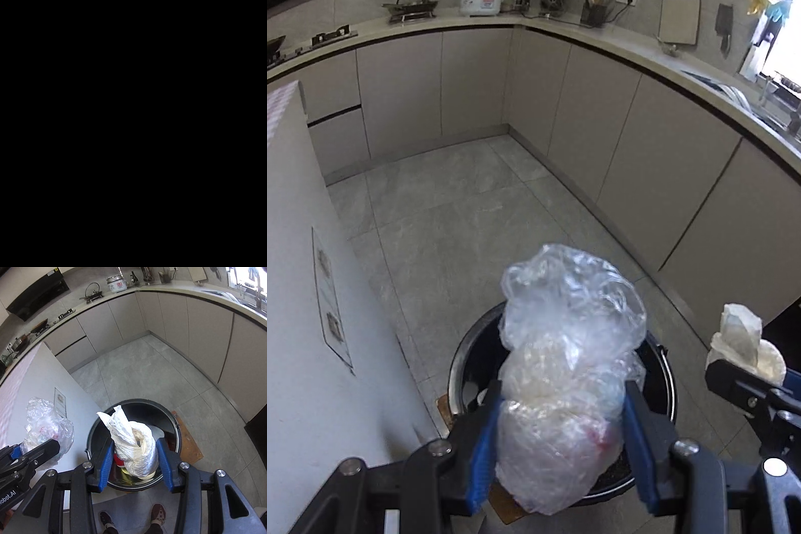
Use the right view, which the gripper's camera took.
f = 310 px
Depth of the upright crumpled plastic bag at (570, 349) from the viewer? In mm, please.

The upright crumpled plastic bag at (570, 349) sits about 96 millimetres away.

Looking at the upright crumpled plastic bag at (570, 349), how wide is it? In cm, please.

About 4.2 centimetres, judging by the image.

